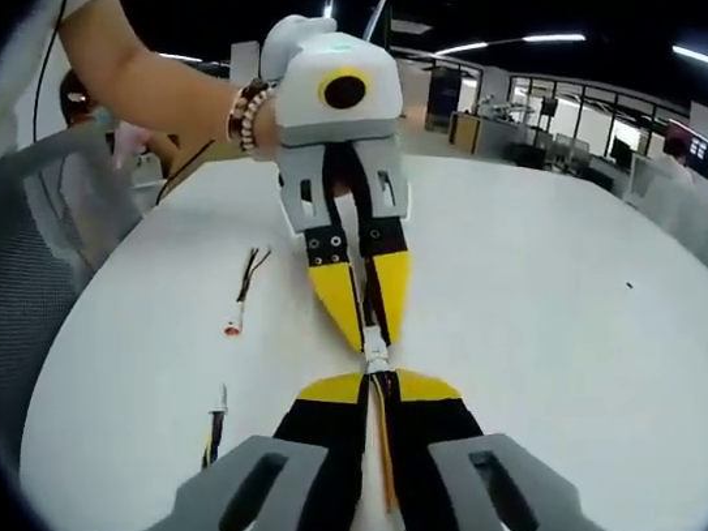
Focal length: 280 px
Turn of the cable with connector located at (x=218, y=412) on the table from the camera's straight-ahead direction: 2°
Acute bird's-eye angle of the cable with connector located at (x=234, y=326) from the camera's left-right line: 85°
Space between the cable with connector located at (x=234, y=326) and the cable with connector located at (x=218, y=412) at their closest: 3.9 cm
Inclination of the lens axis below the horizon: 35°
